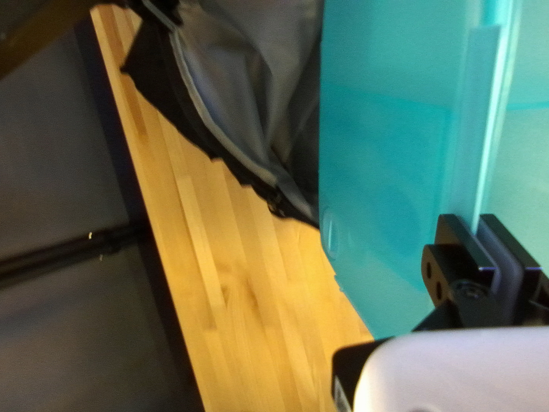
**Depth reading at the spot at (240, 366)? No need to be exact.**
It's roughly 59 cm from the lens.

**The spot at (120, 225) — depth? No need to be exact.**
The depth is 71 cm.

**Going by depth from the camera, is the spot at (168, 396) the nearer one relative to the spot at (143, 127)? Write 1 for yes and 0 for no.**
0

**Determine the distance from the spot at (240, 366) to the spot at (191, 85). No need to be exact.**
About 42 cm apart.

